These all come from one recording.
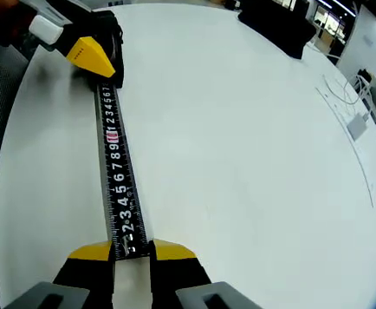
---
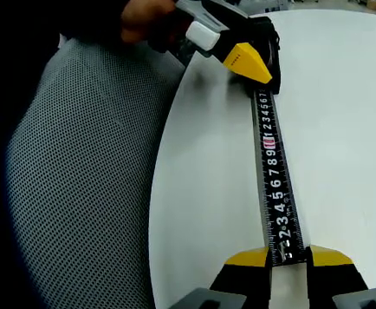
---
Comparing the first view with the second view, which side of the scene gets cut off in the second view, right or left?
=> Right
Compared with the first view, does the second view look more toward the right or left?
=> Left
